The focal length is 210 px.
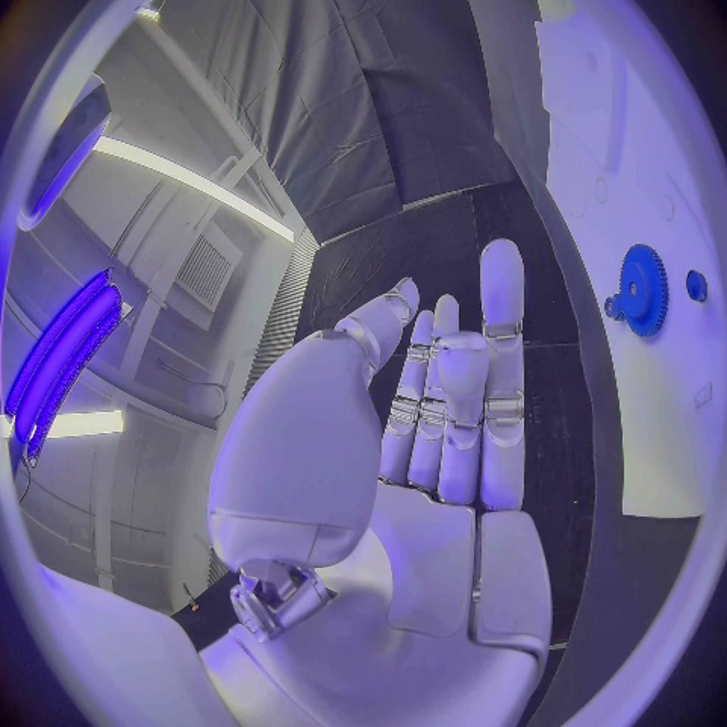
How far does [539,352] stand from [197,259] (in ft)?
6.882

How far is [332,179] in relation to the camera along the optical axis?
101.6cm

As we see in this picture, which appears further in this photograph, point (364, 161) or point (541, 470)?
point (364, 161)

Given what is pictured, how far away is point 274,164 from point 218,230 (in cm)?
75.1

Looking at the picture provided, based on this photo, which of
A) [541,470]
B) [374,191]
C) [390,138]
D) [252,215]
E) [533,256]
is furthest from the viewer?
[252,215]

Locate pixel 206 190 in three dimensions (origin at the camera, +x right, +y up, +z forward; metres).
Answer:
(-1.037, 0.915, 0.895)

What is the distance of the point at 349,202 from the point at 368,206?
124 millimetres

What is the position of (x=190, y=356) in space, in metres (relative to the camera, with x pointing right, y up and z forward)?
(-1.262, 0.056, 1.140)

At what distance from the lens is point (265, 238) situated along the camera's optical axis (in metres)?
1.711

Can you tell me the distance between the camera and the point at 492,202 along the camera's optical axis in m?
0.779

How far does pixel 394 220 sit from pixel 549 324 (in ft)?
2.958

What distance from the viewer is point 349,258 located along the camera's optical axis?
1148mm

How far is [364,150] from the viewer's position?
86.9 cm

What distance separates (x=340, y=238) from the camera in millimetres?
1267

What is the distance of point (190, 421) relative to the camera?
1086 mm

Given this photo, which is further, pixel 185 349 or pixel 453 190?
pixel 185 349

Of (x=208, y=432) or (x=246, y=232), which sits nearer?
(x=208, y=432)

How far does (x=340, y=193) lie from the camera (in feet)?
3.507

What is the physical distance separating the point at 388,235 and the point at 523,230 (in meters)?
0.692

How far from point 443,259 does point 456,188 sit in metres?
0.423

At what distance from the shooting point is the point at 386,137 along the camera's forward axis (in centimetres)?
80.8

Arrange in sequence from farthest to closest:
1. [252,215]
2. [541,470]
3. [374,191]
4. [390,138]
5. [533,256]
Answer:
[252,215] > [374,191] > [390,138] > [533,256] > [541,470]

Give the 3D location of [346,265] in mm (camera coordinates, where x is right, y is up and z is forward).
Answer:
(-123, 472, 1139)
